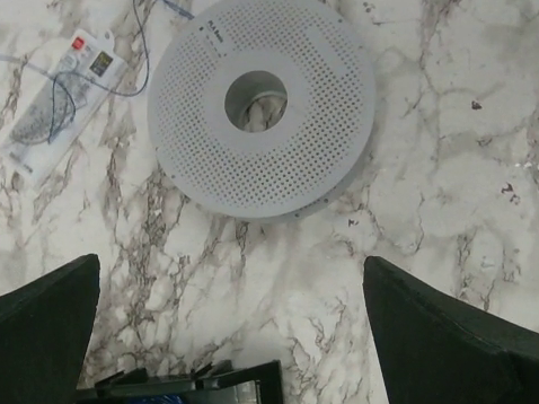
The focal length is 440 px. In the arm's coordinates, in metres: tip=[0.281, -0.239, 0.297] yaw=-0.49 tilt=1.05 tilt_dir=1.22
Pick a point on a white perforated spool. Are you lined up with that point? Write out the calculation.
White perforated spool: at (281, 172)
Where the gripper would land, going straight down: (316, 276)
Offset right in the picture ≈ -0.019 m
Offset up in the picture ≈ 0.085 m
Picture right, in the arm's axes = (cos(yaw), sin(yaw)) = (cos(-0.49), sin(-0.49)) = (0.882, -0.471)
Picture up, in the arm's axes = (-sin(yaw), cos(yaw)) = (0.471, 0.882)
Move = offset right · picture right + offset up · picture up = -0.019 · (0.882, -0.471) + 0.085 · (0.471, 0.882) = (0.023, 0.084) m
New position = tip + move = (0.281, -0.239) + (0.023, 0.084) = (0.304, -0.155) m
Distance to move = √(0.023² + 0.084²) = 0.087 m
Lined up (within 0.02 m)? 0.087 ≥ 0.02, so no
